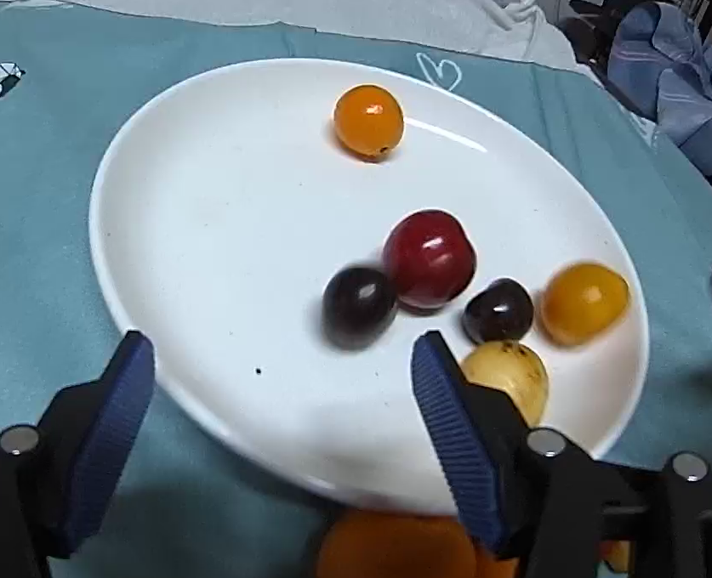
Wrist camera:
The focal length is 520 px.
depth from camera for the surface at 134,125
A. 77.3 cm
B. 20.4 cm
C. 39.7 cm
B
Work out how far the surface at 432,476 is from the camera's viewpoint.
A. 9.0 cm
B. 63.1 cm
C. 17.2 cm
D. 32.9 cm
C
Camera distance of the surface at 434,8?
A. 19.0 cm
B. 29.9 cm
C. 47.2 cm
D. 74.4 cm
C
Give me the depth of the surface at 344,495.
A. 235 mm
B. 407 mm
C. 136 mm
C
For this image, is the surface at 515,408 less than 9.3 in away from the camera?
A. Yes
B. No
A
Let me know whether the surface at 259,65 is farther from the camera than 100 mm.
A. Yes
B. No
A
